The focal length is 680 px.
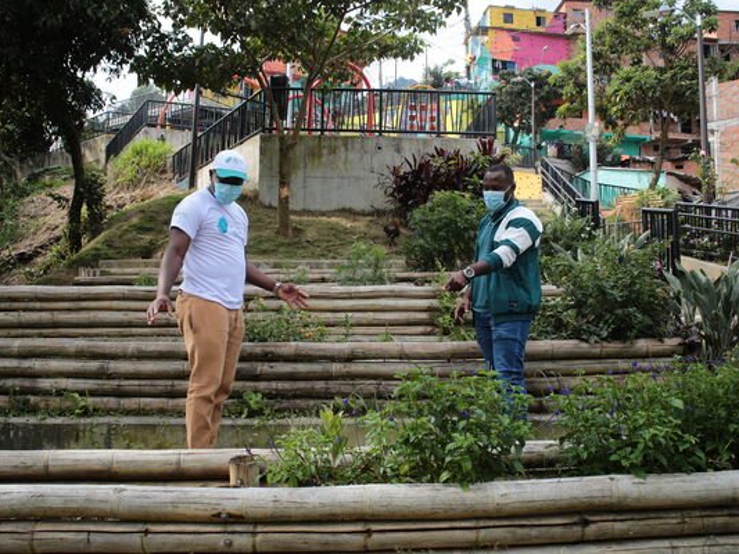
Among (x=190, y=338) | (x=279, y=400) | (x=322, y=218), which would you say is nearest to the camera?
(x=190, y=338)

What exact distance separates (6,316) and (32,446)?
206 cm

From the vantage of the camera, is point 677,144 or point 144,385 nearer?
point 144,385

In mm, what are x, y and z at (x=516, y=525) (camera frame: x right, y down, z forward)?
(601, 1018, 2757)

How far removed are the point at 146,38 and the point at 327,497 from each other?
9.57 metres

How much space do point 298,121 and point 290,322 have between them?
6.08m

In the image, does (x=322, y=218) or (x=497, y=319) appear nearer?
(x=497, y=319)

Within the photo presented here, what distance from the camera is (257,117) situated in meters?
13.7

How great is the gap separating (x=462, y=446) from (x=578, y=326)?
331 centimetres

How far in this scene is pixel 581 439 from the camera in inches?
121

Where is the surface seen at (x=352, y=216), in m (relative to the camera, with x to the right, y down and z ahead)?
(-0.32, -1.16, 13.06)

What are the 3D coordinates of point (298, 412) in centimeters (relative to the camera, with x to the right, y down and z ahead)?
(-55, 105, 524)

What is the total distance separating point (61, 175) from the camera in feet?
85.1

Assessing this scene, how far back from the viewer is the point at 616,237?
25.6ft

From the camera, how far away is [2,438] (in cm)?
522

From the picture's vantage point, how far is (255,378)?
17.9ft

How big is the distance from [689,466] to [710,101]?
101 ft

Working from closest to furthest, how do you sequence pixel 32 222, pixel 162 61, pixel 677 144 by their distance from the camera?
pixel 162 61 < pixel 32 222 < pixel 677 144

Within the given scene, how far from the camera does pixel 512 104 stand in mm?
43768

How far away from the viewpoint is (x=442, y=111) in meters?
14.1

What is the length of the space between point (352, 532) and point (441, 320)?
3891 mm

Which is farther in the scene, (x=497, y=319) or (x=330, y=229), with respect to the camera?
(x=330, y=229)

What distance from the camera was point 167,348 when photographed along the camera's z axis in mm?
5695
